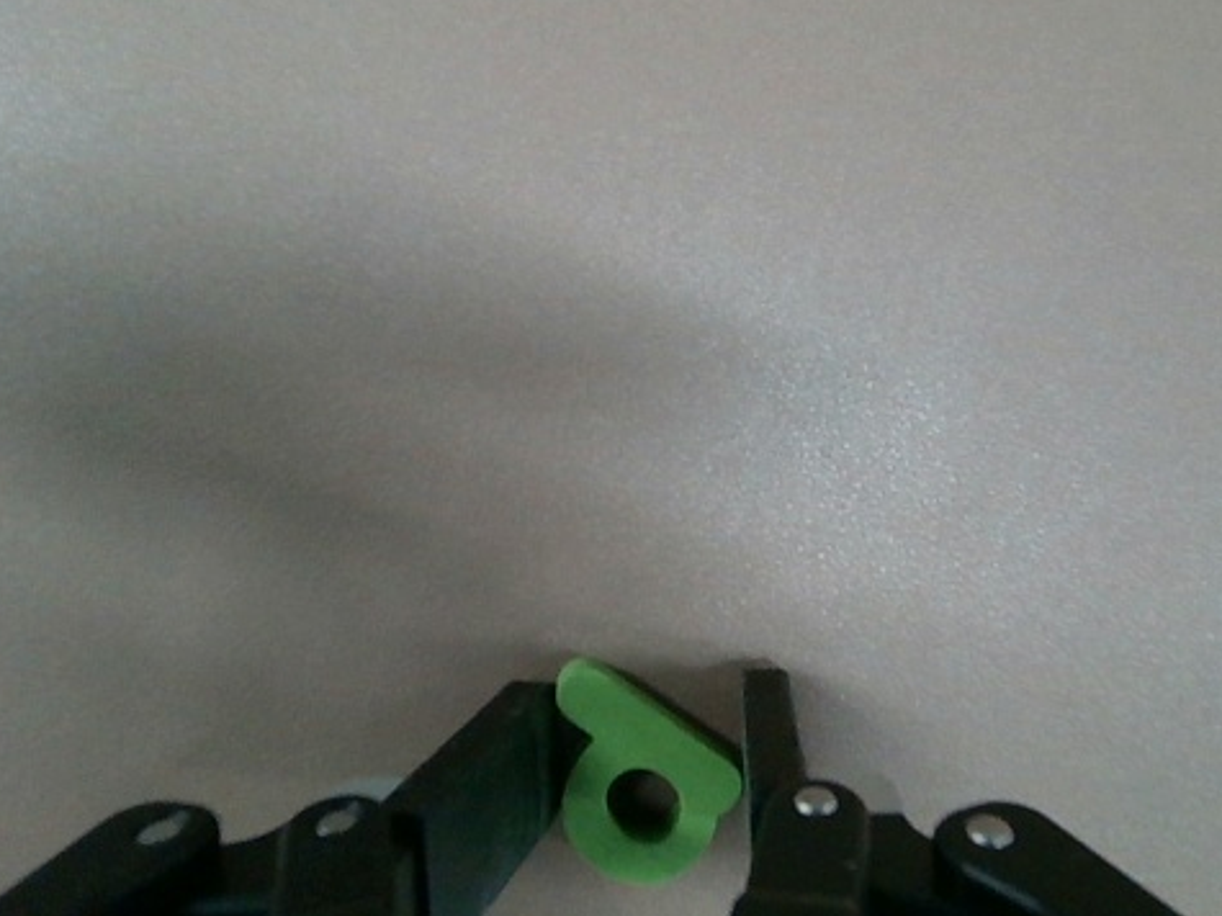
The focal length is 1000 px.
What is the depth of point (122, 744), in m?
0.15
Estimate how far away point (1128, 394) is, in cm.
16.7
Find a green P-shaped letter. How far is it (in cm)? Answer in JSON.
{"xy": [639, 845], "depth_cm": 14.8}
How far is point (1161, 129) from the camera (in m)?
0.17
